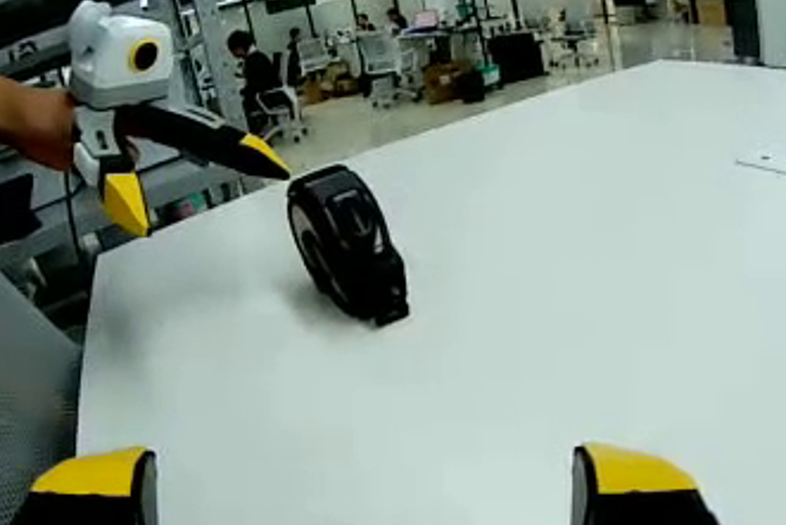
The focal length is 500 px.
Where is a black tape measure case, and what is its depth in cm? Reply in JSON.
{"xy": [350, 257], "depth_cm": 29.6}
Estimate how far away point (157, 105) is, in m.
0.365
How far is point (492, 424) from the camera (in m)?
0.203
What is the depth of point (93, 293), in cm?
44.7
